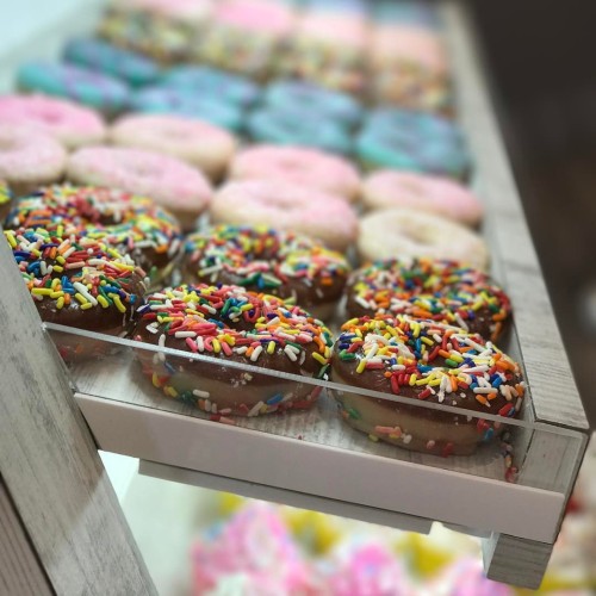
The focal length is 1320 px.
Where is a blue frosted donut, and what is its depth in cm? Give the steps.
Location: (414, 143)
Edge pixels: (360, 134), (469, 154)
Apparent size = sqrt((469 - 360)**2 + (154 - 134)**2) = 111 px
Physical size ~ 8.1 cm
Depth = focal length * physical size / apparent size = 1320 * 8.1 / 111 = 96.3 cm
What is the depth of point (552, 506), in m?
0.59
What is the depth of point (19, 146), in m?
0.79
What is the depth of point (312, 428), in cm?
60.8
